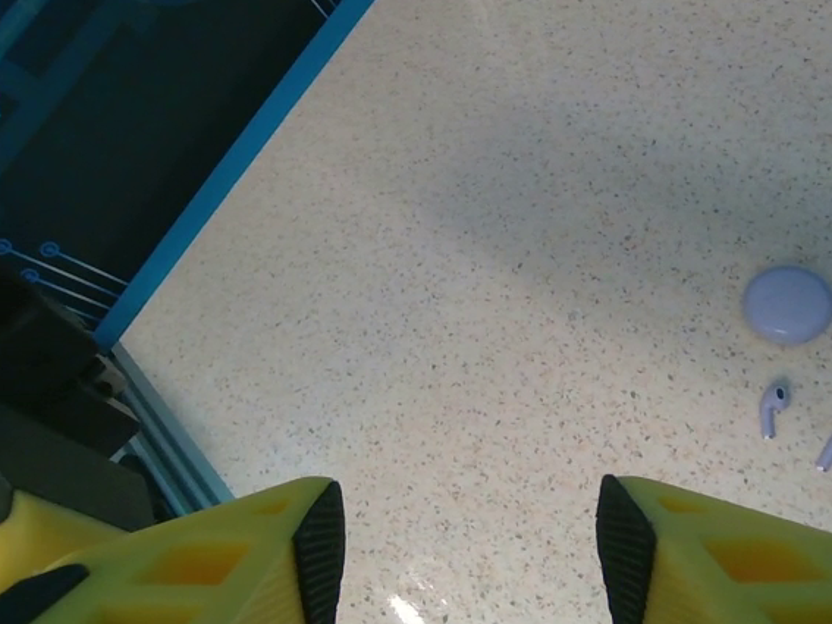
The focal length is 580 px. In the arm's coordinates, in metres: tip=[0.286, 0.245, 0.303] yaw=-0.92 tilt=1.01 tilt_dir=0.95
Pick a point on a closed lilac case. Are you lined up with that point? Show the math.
Closed lilac case: pixel (790, 303)
Spot straight below the gripper: (685, 565)
Error right in the image ≈ 0.086 m
Error up in the image ≈ 0.139 m
Image right, in the arm's axes = (cos(yaw), sin(yaw)) = (cos(-0.92), sin(-0.92)) = (0.606, -0.796)
Image up, in the arm's axes = (-sin(yaw), cos(yaw)) = (0.796, 0.606)
Move = error right × image right + error up × image up = 0.086 × (0.606, -0.796) + 0.139 × (0.796, 0.606) = (0.163, 0.016) m
Target = tip + move = (0.286, 0.245) + (0.163, 0.016) = (0.449, 0.261) m
Length of the move = √(0.163² + 0.016²) = 0.164 m
Lined up (within 0.02 m)? 0.164 ≥ 0.02, so no
